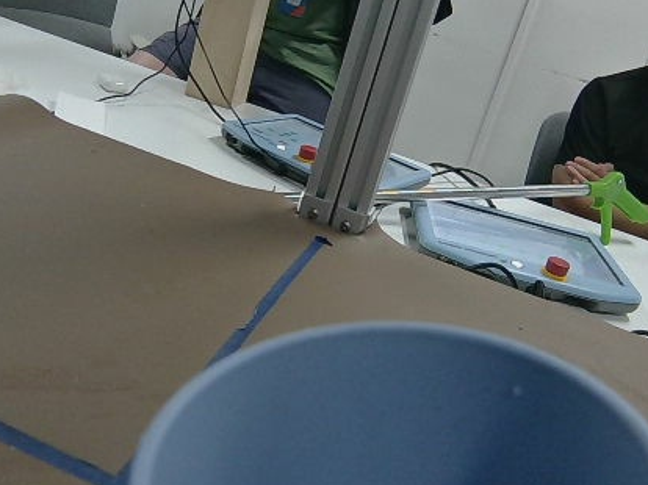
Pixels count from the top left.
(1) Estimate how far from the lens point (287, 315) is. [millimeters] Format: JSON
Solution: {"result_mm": 517}
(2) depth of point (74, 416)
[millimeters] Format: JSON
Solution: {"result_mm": 368}
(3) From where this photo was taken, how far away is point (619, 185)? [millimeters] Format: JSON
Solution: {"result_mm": 1188}
